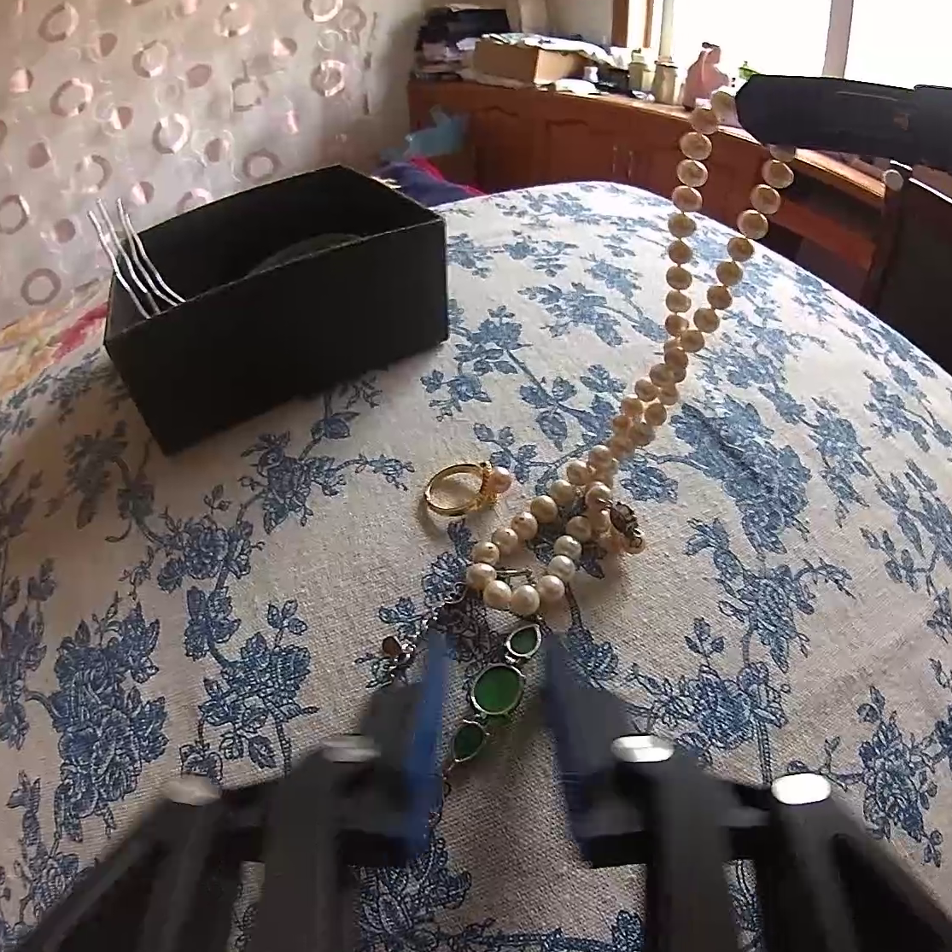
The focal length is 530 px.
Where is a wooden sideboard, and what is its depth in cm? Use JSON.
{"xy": [528, 136], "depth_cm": 137.0}
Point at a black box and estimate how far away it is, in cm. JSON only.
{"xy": [248, 344], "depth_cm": 16.0}
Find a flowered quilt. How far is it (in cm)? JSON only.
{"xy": [72, 617], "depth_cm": 13.0}
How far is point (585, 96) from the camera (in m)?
1.14
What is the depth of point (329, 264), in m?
0.16
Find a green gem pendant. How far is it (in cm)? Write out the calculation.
Location: (499, 686)
Edge pixels: (488, 715), (506, 664)
Size in the image = √((506 - 488)² + (715 - 664)²) = 54 px
True size ≈ 1.3 cm
Depth = focal length · true size / size in the image = 530 · 1.3 / 54 = 12.8 cm
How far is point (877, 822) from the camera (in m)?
0.10
